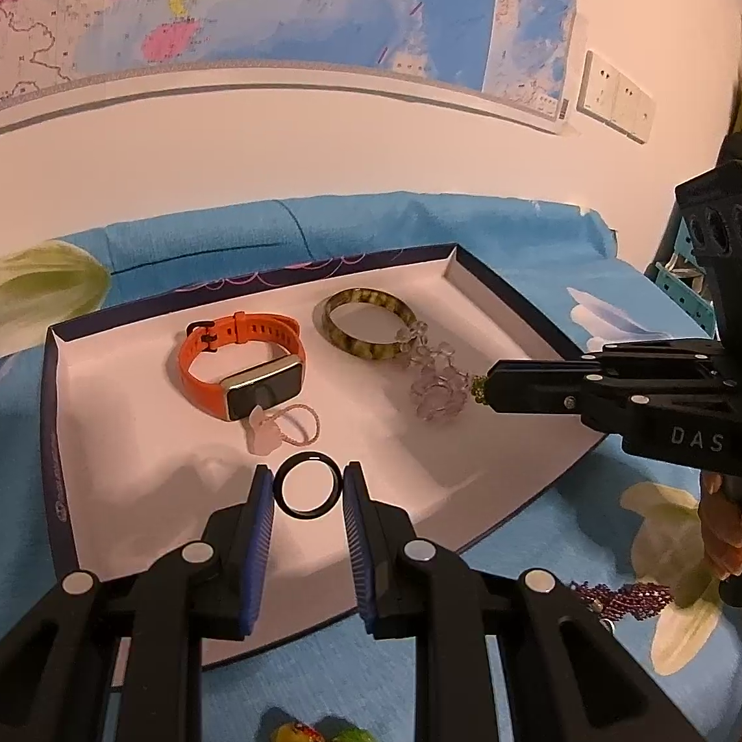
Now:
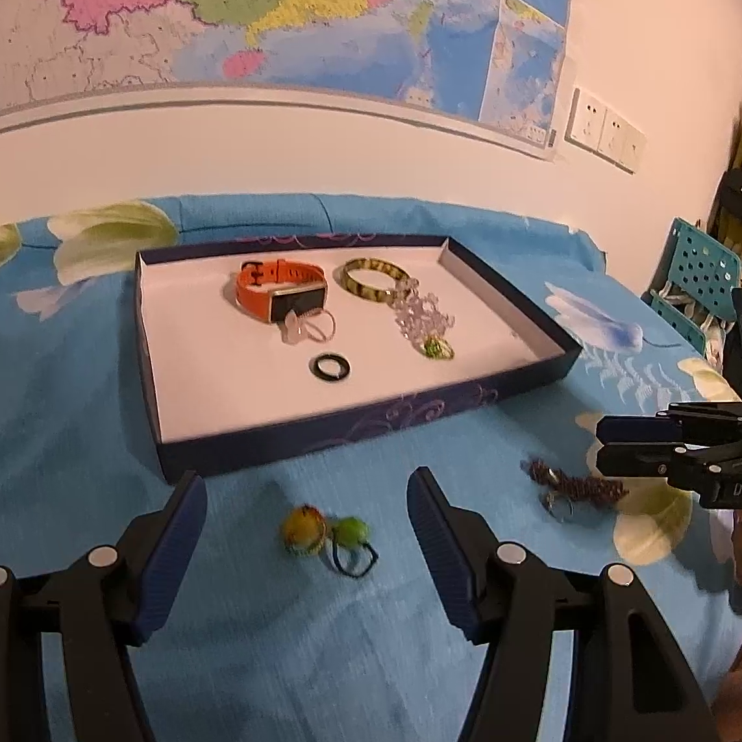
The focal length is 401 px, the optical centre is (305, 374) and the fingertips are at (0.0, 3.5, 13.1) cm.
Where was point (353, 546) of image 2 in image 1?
out of view
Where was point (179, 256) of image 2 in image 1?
[105, 324]
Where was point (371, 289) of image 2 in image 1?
[365, 343]
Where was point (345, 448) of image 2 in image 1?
[343, 624]
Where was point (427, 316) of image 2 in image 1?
[441, 379]
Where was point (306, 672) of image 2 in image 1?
out of view
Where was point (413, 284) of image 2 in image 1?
[420, 329]
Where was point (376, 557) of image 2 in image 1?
out of view
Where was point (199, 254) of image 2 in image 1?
[131, 318]
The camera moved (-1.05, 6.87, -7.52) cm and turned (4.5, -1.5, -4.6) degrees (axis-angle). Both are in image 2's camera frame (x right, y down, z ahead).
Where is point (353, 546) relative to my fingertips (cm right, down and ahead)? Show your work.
Same point in image 1: out of view, so can't triangulate
Depth by eye ~ 15.4 cm
Right of the camera ~ 2.0 cm
Down from the camera ~ 7.1 cm
From the fingertips = (right, down, depth) - fingertips = (2.0, 7.1, 15.4) - (0.0, 3.5, 13.1) = (2.0, 3.6, 2.3) cm
Between the fingers? no
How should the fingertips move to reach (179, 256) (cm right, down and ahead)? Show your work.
Same point in image 1: (105, 324)
Lens distortion: significant, but it mostly cancels in the depth
Without the rotation = (105, 324) rotated by (-4.5, 1.5, 4.6) degrees = (123, 341)
Shift in y = 341 - 256 = 85 px
Pixels from centre = 341 - 374 = -33 px
Depth = (focal length * move down - pixels from centre * move ahead) / shift = (401 * 6.87 - (-33) * (-7.52)) / 85 = (2754.87 - 248.16) / 85 = 2506.71 / 85 = 29.5 cm
Right of the camera ~ -9.9 cm
Down from the camera ~ -9.3 cm
From the fingertips = (right, down, depth) - fingertips = (-9.9, -9.3, 29.5) - (0.0, 3.5, 13.1) = (-9.9, -12.8, 16.4) cm
Between the fingers? no
